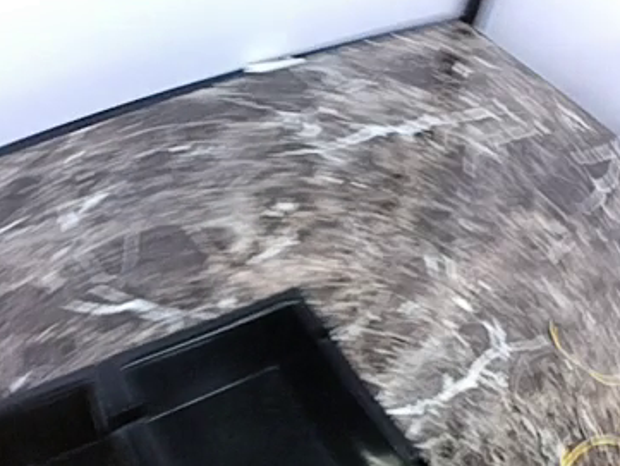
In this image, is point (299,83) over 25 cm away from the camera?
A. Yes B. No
A.
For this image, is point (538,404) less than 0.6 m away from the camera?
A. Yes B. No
A.
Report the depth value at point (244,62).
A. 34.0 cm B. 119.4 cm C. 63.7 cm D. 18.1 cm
C.
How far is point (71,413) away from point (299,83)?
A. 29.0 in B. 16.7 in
B.
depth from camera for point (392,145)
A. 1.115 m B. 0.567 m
B.
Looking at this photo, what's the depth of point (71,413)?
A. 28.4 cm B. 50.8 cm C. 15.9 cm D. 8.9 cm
A.
